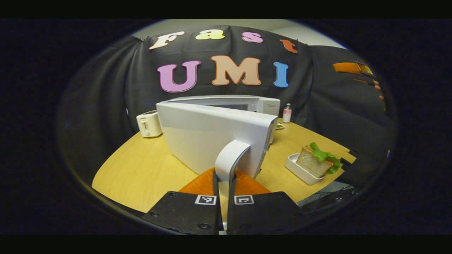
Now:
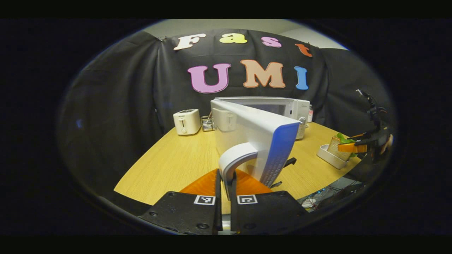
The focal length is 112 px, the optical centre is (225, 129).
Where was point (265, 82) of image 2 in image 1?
[237, 79]
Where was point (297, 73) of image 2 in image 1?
[276, 70]
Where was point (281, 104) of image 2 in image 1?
[244, 104]
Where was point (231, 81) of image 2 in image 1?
[200, 79]
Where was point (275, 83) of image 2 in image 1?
[249, 80]
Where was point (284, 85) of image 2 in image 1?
[259, 82]
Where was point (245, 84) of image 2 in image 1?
[214, 81]
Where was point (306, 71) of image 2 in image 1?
[288, 67]
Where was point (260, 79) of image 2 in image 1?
[231, 76]
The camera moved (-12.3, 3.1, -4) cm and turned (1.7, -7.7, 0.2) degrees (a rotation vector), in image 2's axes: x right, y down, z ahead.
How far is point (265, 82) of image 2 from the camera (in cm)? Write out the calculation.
Match in image 1: (237, 79)
Lens distortion: too large to triangulate
Depth by eye ≈ 75.6 cm
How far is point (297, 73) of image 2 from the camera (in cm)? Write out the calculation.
Match in image 1: (276, 70)
Lens distortion: too large to triangulate
Depth by eye ≈ 72.9 cm
